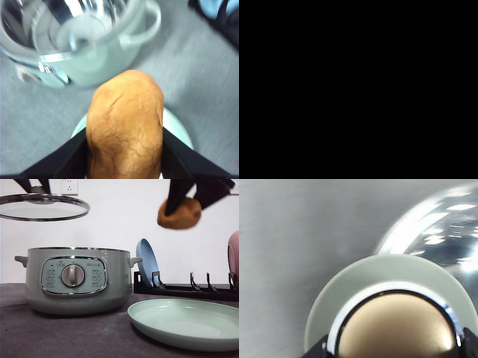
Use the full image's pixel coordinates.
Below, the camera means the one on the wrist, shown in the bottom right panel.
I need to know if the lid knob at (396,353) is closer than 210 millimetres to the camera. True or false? true
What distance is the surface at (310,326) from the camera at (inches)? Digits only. 5.3
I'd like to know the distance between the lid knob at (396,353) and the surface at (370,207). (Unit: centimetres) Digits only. 35.2
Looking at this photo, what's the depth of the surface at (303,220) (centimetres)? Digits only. 44.0
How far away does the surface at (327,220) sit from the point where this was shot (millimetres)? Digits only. 440
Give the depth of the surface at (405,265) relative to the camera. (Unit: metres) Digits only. 0.134
